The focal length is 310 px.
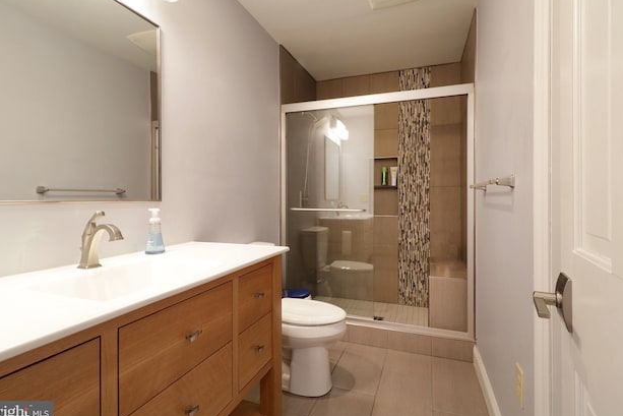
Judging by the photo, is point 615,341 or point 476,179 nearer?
point 615,341

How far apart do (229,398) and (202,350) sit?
9.9 inches

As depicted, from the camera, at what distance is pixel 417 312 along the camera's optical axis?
2930mm

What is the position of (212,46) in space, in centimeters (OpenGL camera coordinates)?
(-59, 96, -183)

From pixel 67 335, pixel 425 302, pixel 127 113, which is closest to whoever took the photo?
pixel 67 335

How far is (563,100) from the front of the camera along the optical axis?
2.23 ft

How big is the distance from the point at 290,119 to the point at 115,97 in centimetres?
160

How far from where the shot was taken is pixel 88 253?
1.07 m

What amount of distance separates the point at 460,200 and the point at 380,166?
2.73 ft

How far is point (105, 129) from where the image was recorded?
1245mm

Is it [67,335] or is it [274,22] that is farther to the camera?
[274,22]

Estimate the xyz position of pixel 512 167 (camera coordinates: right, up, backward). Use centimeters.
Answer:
(80, 16, -124)

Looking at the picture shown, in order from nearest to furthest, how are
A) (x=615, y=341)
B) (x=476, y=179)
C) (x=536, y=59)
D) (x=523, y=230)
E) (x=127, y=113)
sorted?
(x=615, y=341)
(x=536, y=59)
(x=523, y=230)
(x=127, y=113)
(x=476, y=179)

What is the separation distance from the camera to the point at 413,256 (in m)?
3.15

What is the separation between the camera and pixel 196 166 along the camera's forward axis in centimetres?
170

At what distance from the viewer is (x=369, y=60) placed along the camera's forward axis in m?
2.95

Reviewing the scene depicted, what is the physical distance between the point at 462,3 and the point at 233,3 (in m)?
1.53

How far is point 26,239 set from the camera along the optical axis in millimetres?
1001

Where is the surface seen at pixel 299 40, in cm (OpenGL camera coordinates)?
(-10, 139, -257)

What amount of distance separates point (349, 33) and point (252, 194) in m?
1.49

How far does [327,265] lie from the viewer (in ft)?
8.78

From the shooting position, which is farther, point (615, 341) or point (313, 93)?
point (313, 93)

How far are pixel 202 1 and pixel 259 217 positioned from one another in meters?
1.40
